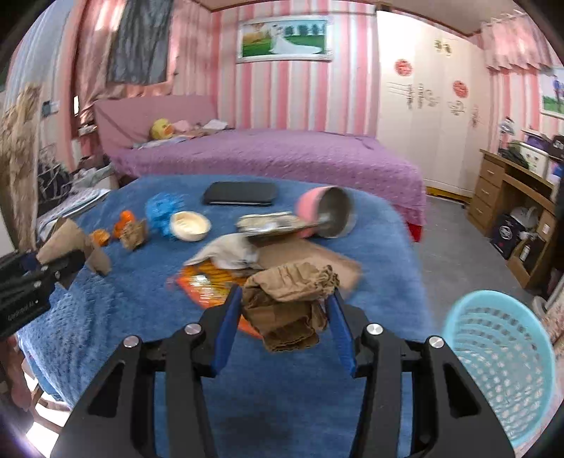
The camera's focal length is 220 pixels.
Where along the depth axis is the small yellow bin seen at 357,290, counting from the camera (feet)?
No small yellow bin in view
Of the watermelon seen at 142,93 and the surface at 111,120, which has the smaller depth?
No watermelon in view
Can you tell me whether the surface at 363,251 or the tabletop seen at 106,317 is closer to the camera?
tabletop seen at 106,317
